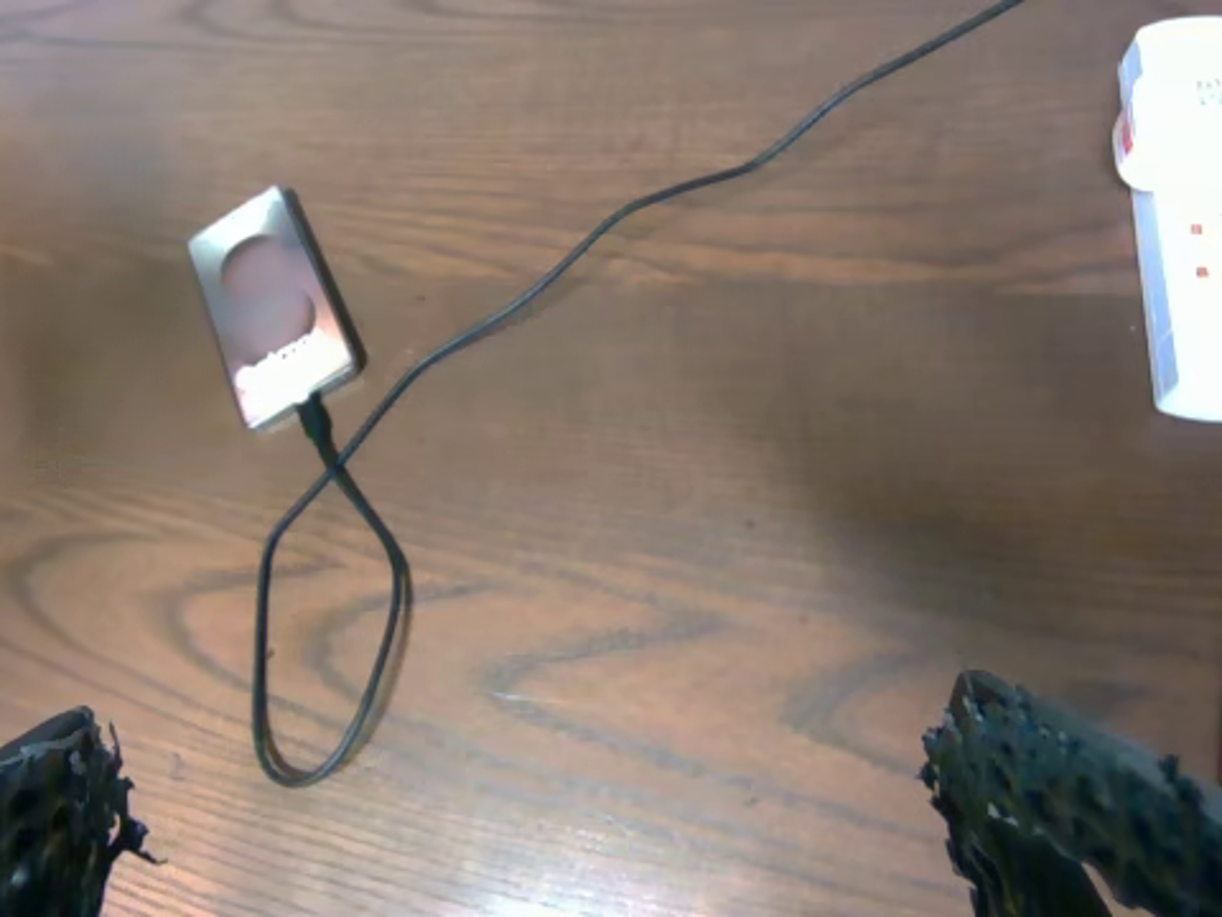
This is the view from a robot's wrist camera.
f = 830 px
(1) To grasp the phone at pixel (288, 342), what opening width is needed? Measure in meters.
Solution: Approximately 0.082 m
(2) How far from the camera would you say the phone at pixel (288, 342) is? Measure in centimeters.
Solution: Approximately 49.2 cm
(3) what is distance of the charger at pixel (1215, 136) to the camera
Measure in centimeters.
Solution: Approximately 33.8 cm
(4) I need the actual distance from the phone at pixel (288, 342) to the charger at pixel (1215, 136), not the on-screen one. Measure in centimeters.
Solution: Approximately 45.3 cm
